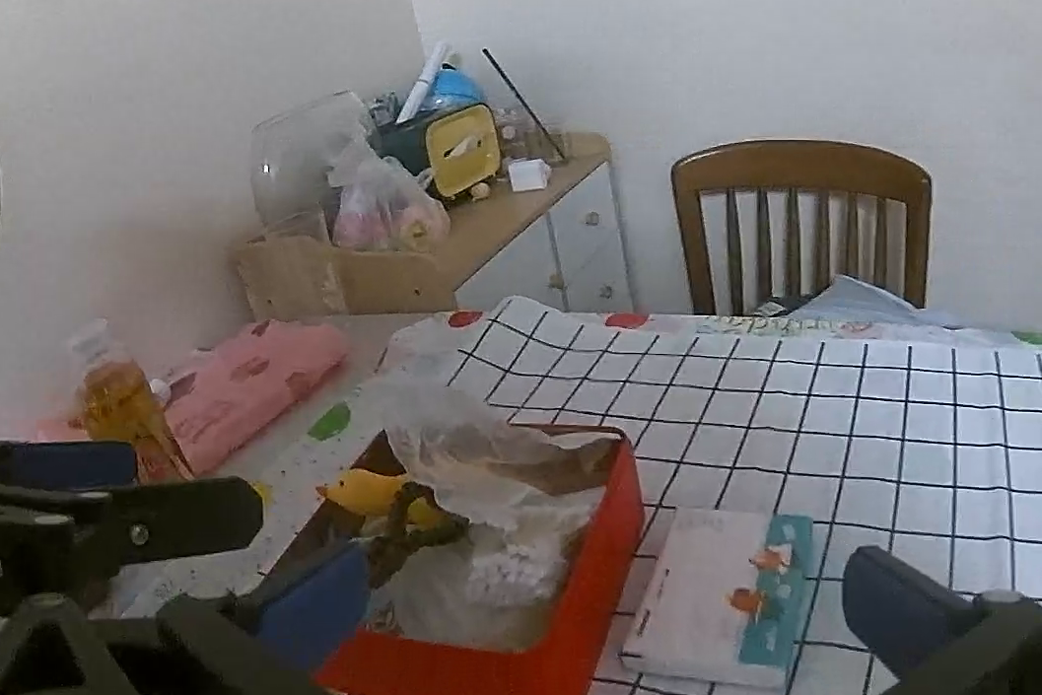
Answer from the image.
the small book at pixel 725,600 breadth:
8.6 cm.
